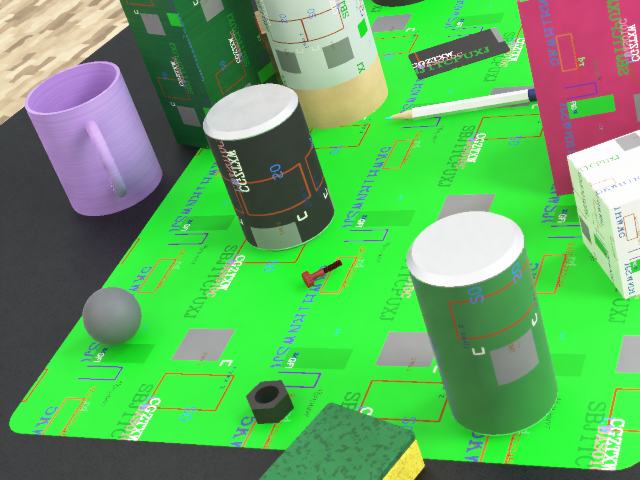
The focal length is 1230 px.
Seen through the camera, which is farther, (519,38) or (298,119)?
(519,38)

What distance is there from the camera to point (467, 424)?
72.4cm

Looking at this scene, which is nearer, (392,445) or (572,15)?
(392,445)

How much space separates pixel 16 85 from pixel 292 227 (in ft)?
9.028

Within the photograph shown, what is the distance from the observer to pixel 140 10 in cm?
104.0

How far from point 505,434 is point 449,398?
3.9cm

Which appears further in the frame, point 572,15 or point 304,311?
point 304,311

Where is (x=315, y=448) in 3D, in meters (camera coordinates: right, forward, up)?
(-0.003, 0.714, -0.121)

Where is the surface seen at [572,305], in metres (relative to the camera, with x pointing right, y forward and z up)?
(0.164, 0.797, -0.043)

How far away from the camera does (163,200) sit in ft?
3.460

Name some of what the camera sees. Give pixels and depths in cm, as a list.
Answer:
- ball [112,316]: 87.5 cm
- pencil [467,105]: 102.6 cm

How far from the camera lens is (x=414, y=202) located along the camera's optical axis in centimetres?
94.5

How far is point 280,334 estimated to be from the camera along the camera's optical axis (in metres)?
0.858

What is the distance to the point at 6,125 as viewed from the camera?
1271 mm

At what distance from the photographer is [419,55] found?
1137mm

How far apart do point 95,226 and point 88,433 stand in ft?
0.875

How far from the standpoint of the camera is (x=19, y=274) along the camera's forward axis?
1023mm

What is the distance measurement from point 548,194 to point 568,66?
10.9 cm
